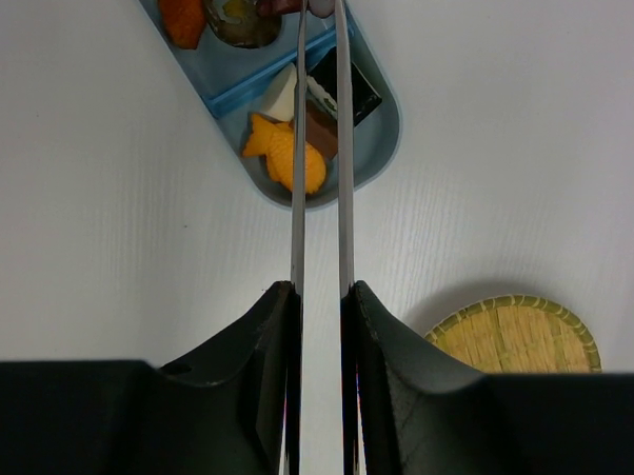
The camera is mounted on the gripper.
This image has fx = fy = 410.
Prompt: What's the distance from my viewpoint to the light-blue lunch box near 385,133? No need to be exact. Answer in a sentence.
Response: It's roughly 267 millimeters from the lens.

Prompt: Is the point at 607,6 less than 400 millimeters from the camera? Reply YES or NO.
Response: YES.

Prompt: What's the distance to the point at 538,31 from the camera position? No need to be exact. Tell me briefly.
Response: 288 millimeters or so.

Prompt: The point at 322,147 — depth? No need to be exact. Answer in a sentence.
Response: Its depth is about 262 millimeters.

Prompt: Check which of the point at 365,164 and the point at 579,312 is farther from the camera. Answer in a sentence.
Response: The point at 579,312 is deeper.

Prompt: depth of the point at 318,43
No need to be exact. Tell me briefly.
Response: 237 millimeters from the camera.

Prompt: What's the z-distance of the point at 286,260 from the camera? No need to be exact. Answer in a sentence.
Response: That's 299 millimeters.

